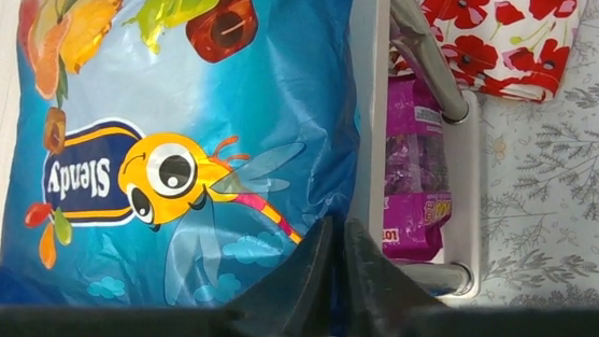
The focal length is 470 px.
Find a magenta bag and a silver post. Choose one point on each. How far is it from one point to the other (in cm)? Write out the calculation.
Magenta bag: at (416, 201), depth ≈ 38.2 cm
Silver post: at (413, 39), depth ≈ 29.6 cm
Gap in the image plane ≈ 11.1 cm
Depth gap = 38.2 - 29.6 = 8.6 cm
Total distance = √(gap in the image plane² + depth gap²) = √(11.1² + 8.6²) = 14.0 cm
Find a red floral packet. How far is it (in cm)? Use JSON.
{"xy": [504, 4], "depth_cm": 49.8}
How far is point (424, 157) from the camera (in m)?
0.392
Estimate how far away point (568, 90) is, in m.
0.479
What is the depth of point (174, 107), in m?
0.164
